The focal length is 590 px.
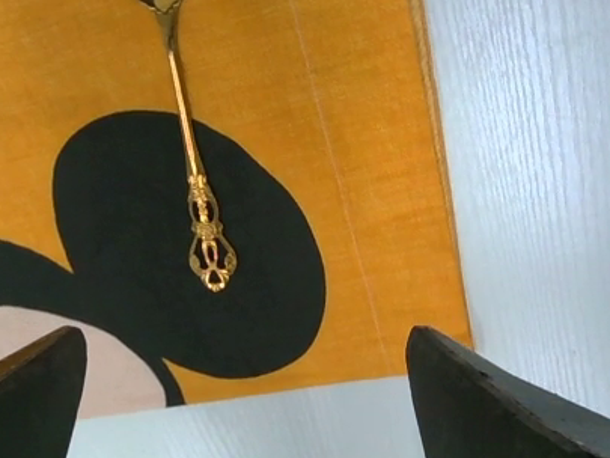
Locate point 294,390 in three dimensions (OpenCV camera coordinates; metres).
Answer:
(-0.006, 0.094, 0.341)

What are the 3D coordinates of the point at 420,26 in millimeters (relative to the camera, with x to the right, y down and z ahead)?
(47, -83, 251)

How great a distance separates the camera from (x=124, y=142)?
11.13 inches

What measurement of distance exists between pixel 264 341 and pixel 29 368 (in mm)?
224

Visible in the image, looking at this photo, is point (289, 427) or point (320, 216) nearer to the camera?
point (320, 216)

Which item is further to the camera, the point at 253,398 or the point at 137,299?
the point at 253,398

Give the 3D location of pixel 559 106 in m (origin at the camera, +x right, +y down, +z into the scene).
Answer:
(0.108, -0.052, 0.261)

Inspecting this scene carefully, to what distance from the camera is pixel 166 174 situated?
11.33 inches

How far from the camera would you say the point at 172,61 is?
263 mm

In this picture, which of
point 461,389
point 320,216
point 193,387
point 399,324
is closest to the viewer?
point 461,389

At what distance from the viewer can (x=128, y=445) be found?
0.37m

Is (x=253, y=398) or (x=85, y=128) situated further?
(x=253, y=398)

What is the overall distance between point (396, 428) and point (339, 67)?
209 millimetres

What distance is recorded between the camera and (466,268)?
0.30 meters

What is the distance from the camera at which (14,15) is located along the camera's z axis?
0.857 ft

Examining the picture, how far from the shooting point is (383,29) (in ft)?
0.83

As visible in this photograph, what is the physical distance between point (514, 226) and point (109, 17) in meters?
0.21

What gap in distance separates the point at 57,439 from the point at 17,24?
0.697 feet

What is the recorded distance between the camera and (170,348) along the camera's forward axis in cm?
33.5

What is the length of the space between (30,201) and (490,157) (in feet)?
0.75

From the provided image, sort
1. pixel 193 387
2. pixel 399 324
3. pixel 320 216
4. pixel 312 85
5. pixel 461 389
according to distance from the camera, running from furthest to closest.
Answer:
pixel 193 387 → pixel 399 324 → pixel 320 216 → pixel 312 85 → pixel 461 389

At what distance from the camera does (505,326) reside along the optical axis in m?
0.31

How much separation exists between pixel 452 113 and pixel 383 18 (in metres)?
0.05
